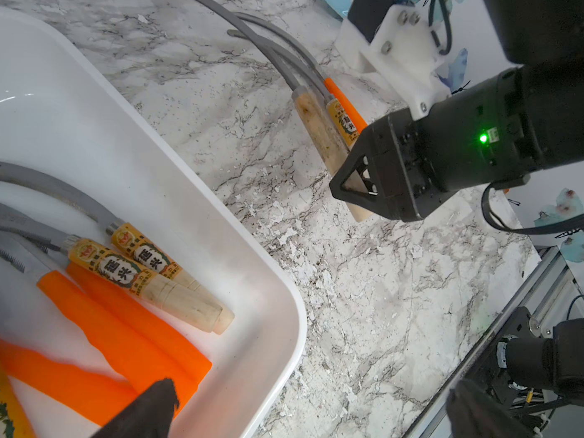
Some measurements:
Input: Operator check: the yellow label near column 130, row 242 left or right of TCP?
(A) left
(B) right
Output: (A)
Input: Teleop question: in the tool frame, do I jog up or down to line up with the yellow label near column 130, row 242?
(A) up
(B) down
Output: (B)
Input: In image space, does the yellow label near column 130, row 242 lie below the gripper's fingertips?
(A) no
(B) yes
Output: (A)
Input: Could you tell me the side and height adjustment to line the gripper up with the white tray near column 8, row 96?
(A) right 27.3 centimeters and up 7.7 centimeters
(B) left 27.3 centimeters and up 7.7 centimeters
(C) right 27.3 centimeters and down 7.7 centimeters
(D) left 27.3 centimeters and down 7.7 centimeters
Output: (B)
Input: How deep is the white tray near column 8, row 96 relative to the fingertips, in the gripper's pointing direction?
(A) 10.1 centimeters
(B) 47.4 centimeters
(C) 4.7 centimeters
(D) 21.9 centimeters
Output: (D)
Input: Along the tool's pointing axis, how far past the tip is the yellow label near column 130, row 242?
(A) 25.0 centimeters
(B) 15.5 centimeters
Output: (B)
